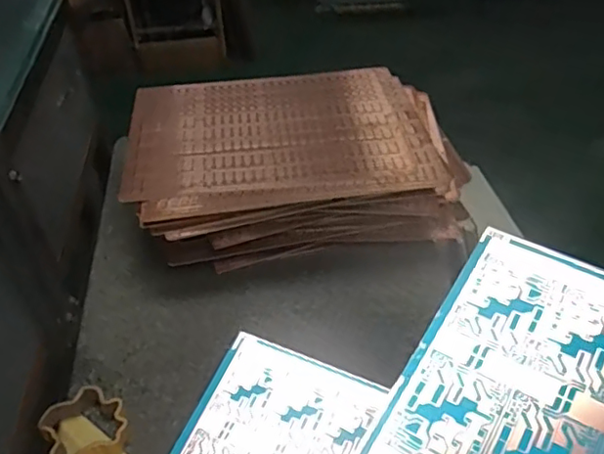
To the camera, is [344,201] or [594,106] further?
[594,106]

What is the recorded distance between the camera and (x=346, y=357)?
0.609 metres

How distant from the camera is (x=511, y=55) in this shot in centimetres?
189.6

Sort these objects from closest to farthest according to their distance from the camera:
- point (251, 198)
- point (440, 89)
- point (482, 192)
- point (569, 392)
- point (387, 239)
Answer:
point (569, 392) → point (251, 198) → point (387, 239) → point (482, 192) → point (440, 89)

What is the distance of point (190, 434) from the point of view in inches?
21.22

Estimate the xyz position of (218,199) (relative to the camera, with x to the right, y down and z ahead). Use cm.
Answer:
(-9.0, -3.0, 63.8)

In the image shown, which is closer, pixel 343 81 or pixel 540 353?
pixel 540 353

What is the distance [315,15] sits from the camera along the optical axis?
2315 millimetres

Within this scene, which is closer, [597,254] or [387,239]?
[387,239]

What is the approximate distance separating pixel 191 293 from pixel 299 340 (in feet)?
0.454

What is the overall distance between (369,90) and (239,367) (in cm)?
40.4

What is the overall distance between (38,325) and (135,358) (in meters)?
0.135

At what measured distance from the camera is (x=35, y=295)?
1.657ft

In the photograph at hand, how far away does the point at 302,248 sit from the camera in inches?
28.18

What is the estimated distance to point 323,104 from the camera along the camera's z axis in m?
0.761

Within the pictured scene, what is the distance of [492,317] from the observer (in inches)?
14.92

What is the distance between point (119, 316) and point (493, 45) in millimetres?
1726

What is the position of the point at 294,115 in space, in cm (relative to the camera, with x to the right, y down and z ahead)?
(-0.9, -13.9, 74.4)

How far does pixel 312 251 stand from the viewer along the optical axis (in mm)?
716

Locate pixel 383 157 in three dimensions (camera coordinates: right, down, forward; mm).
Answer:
(93, -79, 673)

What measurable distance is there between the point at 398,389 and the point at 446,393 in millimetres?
28

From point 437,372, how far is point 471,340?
0.102 ft

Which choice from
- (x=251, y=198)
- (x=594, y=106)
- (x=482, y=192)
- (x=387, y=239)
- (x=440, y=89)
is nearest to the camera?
(x=251, y=198)
